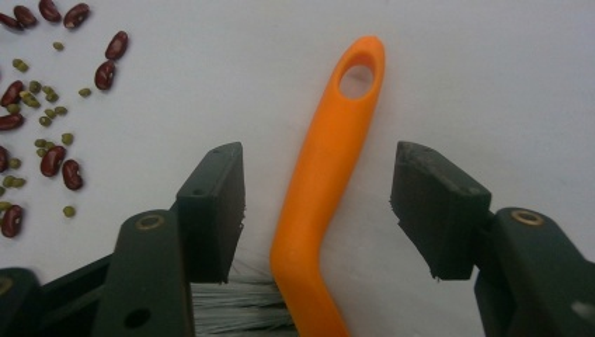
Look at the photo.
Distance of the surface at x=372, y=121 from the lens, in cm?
about 14.7 centimeters
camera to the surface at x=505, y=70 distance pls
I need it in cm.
about 15.1 centimeters
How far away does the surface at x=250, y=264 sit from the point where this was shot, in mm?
about 132 millimeters
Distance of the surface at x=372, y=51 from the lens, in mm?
about 141 millimeters
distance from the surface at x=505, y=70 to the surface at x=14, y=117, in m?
about 0.249 meters
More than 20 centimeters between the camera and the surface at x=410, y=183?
no
